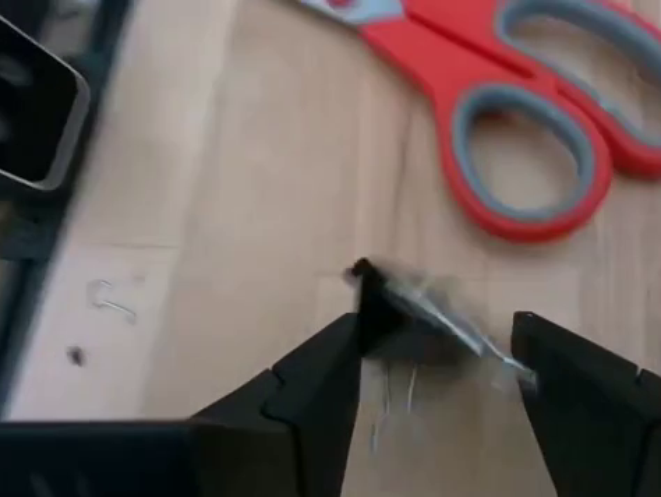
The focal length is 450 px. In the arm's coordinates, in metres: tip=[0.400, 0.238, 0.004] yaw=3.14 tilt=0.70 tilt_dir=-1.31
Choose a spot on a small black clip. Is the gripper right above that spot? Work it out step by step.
Small black clip: at (412, 324)
Spot straight below the gripper: (438, 329)
Offset right in the image ≈ -0.006 m
Offset up in the image ≈ 0.001 m
Image right, in the arm's axes = (cos(yaw), sin(yaw)) = (cos(3.14), sin(3.14)) = (-1.000, 0.002)
Image up, in the arm's axes = (-sin(yaw), cos(yaw)) = (-0.002, -1.000)
Move = offset right * image right + offset up * image up = -0.006 * (-1.000, 0.002) + 0.001 * (-0.002, -1.000) = (0.006, -0.001) m
New position = tip + move = (0.400, 0.238) + (0.006, -0.001) = (0.406, 0.237) m
Distance to move = sqrt(0.006^2 + (-0.001)^2) = 0.006 m
Lined up (within 0.02 m)? 0.006 < 0.02, so yes
